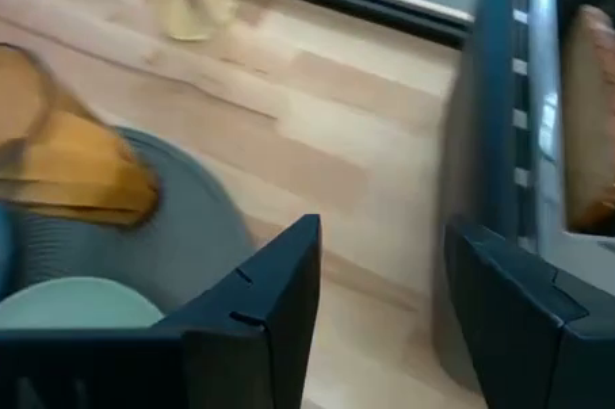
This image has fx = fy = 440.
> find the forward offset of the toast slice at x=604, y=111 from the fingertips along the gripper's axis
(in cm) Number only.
8.3
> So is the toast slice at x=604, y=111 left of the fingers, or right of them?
right
